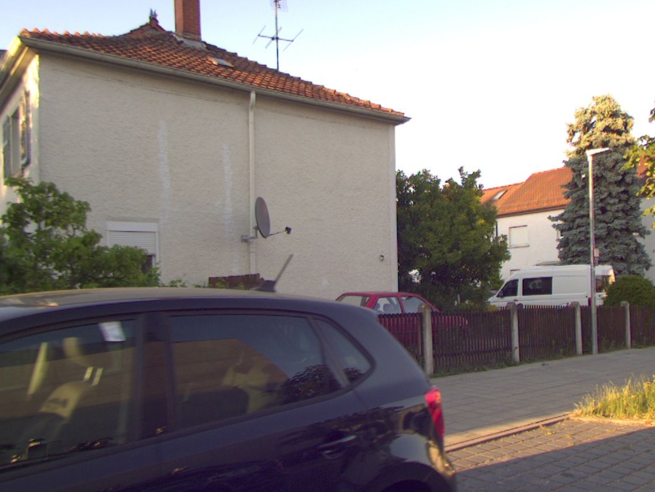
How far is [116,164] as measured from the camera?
11.9m

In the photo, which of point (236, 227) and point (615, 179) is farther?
point (615, 179)

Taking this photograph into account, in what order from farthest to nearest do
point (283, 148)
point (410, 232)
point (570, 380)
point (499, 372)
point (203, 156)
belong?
point (410, 232)
point (283, 148)
point (203, 156)
point (499, 372)
point (570, 380)

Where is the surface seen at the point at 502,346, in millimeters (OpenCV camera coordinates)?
(3365, 1858, 11575)

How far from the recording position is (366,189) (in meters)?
15.5

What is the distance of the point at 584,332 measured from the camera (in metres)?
13.7

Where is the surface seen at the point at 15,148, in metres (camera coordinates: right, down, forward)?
(-6.69, -1.99, 13.58)

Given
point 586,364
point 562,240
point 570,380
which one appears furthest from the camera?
point 562,240

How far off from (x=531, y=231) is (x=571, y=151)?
8.13 metres

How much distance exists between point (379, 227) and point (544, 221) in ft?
77.2

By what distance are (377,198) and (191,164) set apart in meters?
4.97

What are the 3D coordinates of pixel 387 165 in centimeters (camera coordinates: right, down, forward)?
(158, -199, 1590)

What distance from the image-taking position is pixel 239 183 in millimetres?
13393

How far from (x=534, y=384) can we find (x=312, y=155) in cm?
763

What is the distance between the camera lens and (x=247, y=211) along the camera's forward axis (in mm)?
13425

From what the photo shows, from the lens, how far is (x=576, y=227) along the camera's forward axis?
90.2ft

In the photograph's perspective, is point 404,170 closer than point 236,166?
No

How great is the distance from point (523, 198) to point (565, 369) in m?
29.1

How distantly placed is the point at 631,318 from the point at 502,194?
89.3 ft

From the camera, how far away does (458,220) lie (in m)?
16.4

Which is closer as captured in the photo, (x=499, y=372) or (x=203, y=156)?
(x=499, y=372)

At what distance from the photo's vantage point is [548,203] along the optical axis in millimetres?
35533

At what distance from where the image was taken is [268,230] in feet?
44.4
